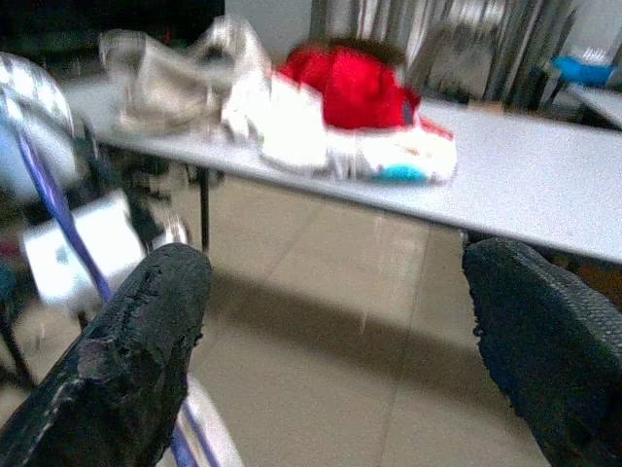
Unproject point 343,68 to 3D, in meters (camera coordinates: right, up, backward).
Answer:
(0.061, 0.312, -0.753)

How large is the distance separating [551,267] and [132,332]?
0.079 meters

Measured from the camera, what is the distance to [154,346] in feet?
0.210

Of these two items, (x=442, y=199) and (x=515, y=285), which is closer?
(x=515, y=285)

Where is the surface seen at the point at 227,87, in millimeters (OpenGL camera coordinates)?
(-168, 286, -779)

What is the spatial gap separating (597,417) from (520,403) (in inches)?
0.70

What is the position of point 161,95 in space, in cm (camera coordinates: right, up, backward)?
(-27.8, 24.9, -72.1)

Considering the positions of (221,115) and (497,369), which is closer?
(497,369)

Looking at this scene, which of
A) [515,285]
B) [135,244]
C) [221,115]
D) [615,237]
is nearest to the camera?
[515,285]

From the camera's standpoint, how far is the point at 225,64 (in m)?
0.799

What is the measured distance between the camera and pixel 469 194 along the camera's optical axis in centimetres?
61.2

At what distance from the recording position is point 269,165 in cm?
63.0

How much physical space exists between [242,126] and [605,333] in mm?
700

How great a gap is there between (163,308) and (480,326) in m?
0.071

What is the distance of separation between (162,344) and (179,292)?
0.014 metres

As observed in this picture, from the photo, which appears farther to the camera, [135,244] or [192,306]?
[135,244]

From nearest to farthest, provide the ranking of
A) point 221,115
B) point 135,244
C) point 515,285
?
1. point 515,285
2. point 135,244
3. point 221,115

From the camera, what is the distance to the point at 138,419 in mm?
63

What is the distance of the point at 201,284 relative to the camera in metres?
0.091

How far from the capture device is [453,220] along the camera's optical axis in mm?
538

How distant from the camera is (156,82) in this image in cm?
72.0

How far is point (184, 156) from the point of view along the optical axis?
64.8cm
